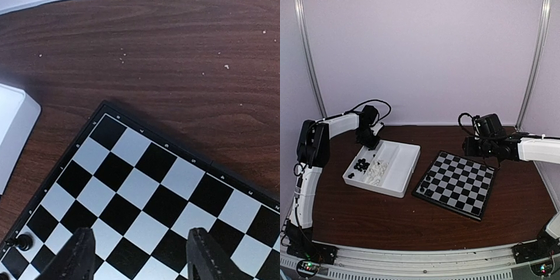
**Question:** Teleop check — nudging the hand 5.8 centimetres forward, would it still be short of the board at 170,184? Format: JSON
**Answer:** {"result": true}

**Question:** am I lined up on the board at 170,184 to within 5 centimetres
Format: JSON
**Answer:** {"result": false}

